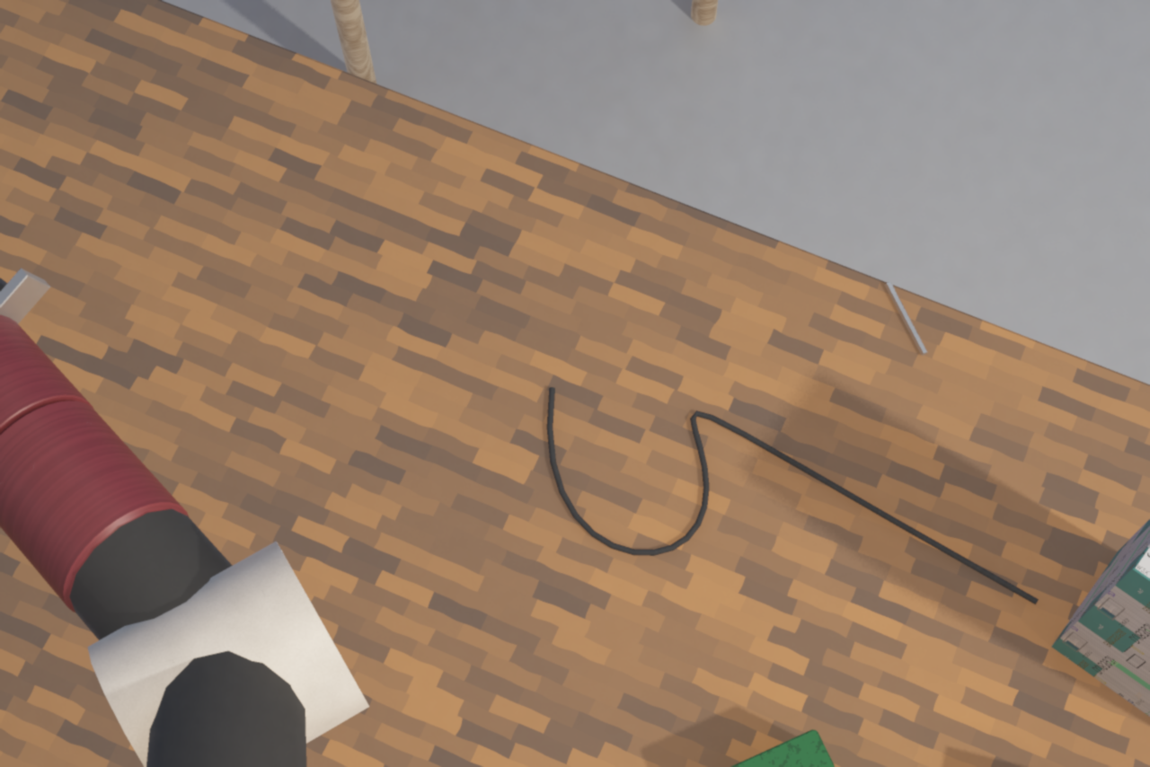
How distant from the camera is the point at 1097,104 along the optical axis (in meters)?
2.048

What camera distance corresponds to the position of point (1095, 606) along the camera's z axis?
0.966 m

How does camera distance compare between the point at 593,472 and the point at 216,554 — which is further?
the point at 593,472

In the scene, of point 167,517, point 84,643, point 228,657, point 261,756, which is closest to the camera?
point 261,756

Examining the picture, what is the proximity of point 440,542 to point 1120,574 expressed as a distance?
1.224 ft

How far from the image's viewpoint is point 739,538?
108.0 centimetres

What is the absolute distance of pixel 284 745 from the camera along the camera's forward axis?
27.72 inches

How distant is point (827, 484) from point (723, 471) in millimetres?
60

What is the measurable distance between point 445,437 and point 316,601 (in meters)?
0.119

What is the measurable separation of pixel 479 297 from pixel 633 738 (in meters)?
0.277

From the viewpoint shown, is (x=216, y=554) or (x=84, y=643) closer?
(x=216, y=554)

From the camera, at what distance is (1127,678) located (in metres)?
1.018

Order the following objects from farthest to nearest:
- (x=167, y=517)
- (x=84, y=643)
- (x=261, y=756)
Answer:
(x=84, y=643) → (x=167, y=517) → (x=261, y=756)

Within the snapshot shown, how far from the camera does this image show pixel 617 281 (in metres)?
1.136

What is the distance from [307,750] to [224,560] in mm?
280

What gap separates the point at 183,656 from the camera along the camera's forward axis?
0.738m

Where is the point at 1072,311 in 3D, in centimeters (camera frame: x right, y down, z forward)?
(51.3, -7.5, 196.4)

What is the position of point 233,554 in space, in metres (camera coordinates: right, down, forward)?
(-0.194, 0.097, 1.079)

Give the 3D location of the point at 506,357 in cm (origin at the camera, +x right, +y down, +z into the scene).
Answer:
(-4.0, -1.5, 111.9)

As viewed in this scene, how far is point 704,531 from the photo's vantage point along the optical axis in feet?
3.548

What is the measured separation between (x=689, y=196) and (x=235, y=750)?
1.389 metres

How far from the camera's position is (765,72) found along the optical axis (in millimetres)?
2064
